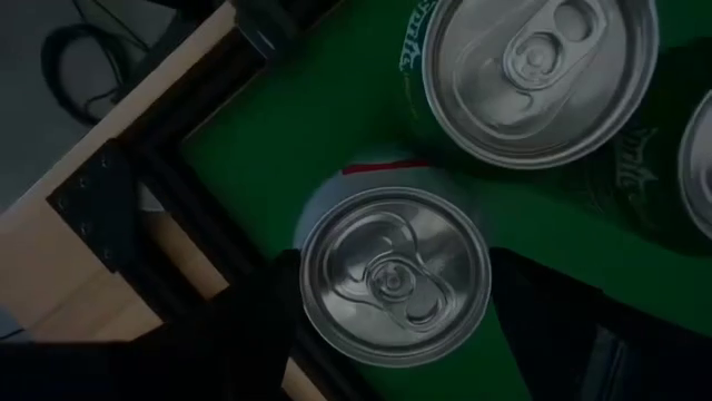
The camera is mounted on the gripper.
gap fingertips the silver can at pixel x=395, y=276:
0.8 centimeters.
